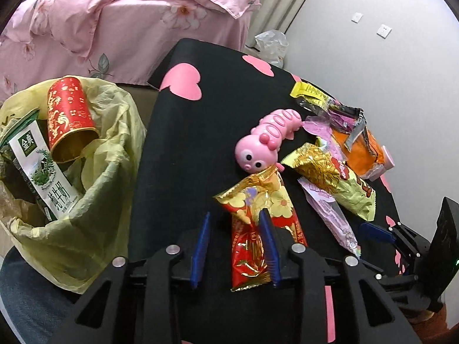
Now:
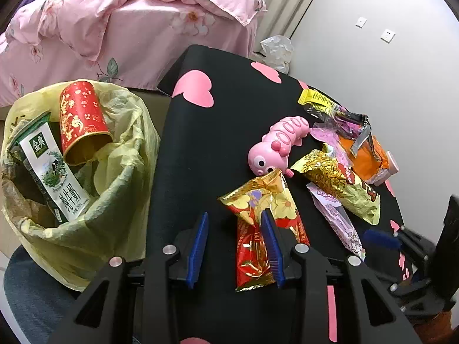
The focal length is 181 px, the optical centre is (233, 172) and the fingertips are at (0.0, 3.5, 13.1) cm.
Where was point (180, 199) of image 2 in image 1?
[163, 196]
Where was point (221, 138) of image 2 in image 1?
[208, 132]
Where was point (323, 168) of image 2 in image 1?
[316, 163]
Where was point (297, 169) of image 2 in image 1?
[288, 163]
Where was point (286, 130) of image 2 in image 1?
[277, 123]
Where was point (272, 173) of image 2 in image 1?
[268, 170]
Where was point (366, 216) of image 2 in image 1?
[361, 212]
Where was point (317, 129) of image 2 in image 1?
[310, 122]
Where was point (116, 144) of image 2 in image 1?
[103, 140]
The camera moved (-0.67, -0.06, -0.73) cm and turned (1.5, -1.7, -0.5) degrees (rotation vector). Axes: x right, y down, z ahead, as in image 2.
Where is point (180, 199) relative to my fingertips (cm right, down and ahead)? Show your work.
In image 1: (163, 196)
Lens distortion: too large to triangulate
Estimated depth ≈ 12.7 cm
Right of the camera ≈ -3.9 cm
Down from the camera ≈ 2.0 cm
Offset = (right, down, depth) - fingertips = (-3.9, 2.0, 12.7) - (0.0, 3.5, 13.1) = (-3.9, -1.5, -0.4) cm
Would the fingertips close on that exact spot? maybe
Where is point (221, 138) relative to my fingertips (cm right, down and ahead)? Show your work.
In image 1: (208, 132)
Lens distortion: small
Without the rotation = (208, 132) rotated by (-1.5, 1.7, 0.5) degrees = (214, 137)
Parallax in x = 214 - 221 = -7 px, too small to triangulate
Estimated depth ≈ 17.9 cm
Right of the camera = (x - centre x) × depth / focal length = (221 - 233) × 17.9 / 181 = -1.2 cm
Down from the camera = (y - centre y) × depth / focal length = (138 - 172) × 17.9 / 181 = -3.4 cm
Offset = (right, down, depth) - fingertips = (-1.2, -3.4, 17.9) - (0.0, 3.5, 13.1) = (-1.2, -6.9, 4.8) cm
Would the fingertips close on that exact spot? no
